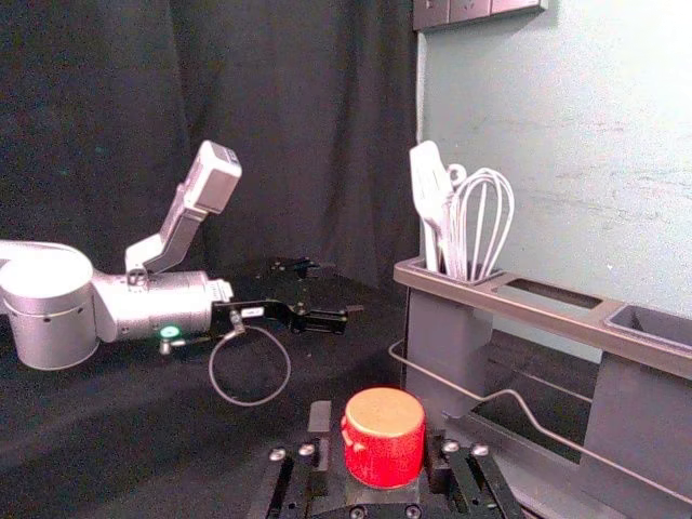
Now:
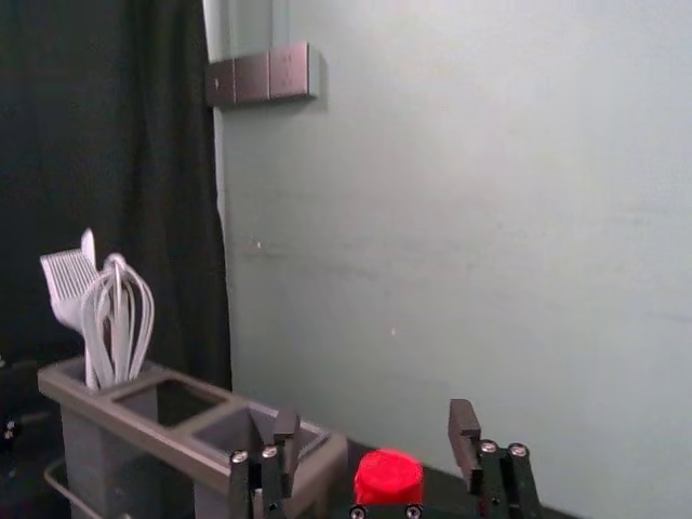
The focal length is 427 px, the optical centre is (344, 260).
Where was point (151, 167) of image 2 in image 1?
[360, 92]
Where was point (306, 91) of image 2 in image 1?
[537, 3]
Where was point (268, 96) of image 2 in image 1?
[488, 12]
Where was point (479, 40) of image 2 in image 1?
out of view
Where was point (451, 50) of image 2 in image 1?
out of view
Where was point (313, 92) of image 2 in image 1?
[543, 4]
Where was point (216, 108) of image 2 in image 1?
[422, 32]
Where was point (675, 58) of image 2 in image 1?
out of view
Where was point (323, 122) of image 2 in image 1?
[550, 38]
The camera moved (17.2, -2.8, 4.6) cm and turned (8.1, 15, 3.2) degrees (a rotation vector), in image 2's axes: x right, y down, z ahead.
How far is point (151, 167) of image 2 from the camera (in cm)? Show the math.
Match in image 1: (360, 92)
Lens distortion: small
Corrected for the turn = (360, 92) rotated by (-8.1, -15, -3.2) degrees = (241, 158)
Shift in x = 241 - 151 = 90 px
Pixels from centre = 241 - 344 = -103 px
Depth = (focal length * move right - pixels from centre * move ahead) / shift = (427 * 17.2 - (-103) * 4.6) / 90 = (7344.4 - (-473.8)) / 90 = 7818.2 / 90 = 86.9 cm
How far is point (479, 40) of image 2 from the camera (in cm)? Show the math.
Match in image 1: out of view, so can't triangulate
Depth by eye ~ 65.7 cm
